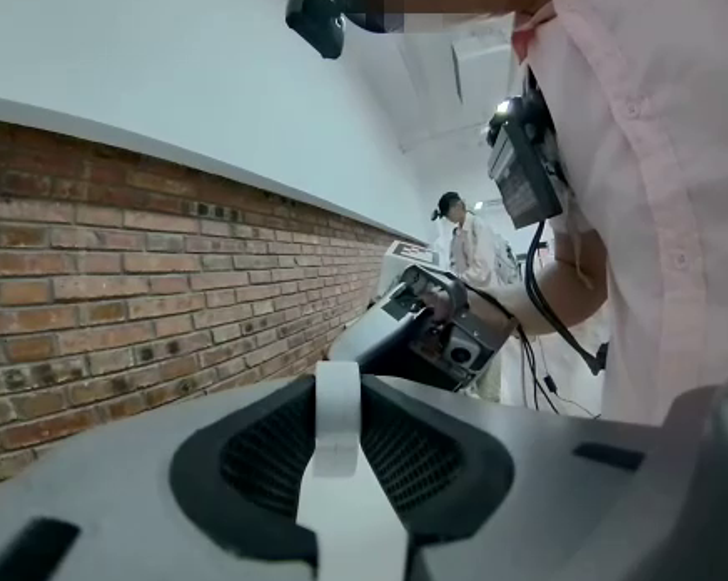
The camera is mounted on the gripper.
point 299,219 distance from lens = 117.2 centimeters
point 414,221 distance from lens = 352.7 centimeters
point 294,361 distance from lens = 106.8 centimeters
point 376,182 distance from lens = 198.7 centimeters
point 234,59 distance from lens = 57.6 centimeters
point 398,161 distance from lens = 311.4 centimeters
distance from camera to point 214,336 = 70.1 centimeters
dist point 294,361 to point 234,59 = 122.3 centimeters
